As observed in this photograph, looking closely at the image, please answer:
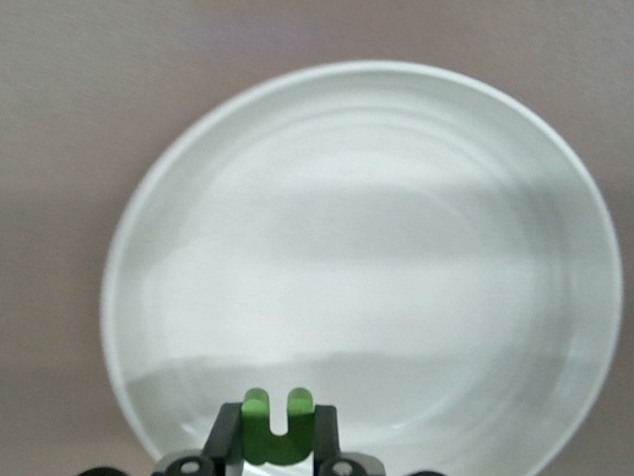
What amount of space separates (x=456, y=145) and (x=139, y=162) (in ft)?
0.402

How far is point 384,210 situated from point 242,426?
9.8cm

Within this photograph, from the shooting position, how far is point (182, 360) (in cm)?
19.6

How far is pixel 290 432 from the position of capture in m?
0.142

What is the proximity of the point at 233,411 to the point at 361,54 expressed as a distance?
0.136m

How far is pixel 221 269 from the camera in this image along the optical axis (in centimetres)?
19.2

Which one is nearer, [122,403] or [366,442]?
[122,403]

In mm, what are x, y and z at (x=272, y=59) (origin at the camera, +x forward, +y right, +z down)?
(181, -17, -67)

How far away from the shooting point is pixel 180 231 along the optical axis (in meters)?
0.182

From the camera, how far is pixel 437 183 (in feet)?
0.619

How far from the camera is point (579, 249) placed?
0.184m

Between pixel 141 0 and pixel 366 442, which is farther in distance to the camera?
pixel 366 442

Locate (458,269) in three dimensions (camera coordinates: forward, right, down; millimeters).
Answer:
(198, 59, 13)

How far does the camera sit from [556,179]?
17.6 cm

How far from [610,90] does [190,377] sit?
8.15 inches

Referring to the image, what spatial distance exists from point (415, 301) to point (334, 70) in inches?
3.88

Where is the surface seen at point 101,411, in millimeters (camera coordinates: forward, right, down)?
(209, -98, 79)

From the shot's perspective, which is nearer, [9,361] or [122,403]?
[122,403]

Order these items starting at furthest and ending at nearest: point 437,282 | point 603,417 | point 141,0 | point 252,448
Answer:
point 603,417, point 437,282, point 141,0, point 252,448

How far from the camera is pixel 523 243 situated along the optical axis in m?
0.192

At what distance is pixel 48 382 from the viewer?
20.4cm

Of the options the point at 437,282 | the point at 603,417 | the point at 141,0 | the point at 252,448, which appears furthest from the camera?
the point at 603,417

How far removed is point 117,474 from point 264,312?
0.307ft
